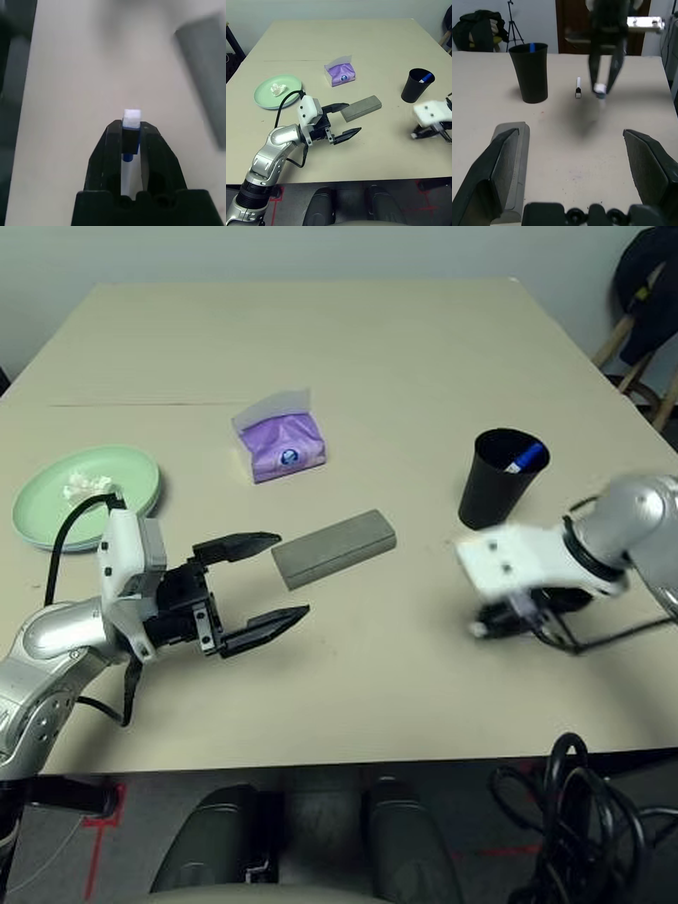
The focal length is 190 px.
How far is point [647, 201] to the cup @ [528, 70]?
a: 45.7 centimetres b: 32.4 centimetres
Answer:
b
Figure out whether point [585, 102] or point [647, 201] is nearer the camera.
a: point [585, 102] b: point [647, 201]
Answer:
b
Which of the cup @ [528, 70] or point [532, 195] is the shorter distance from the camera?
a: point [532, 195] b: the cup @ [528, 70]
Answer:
a
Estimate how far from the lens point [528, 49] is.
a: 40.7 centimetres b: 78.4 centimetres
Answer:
a
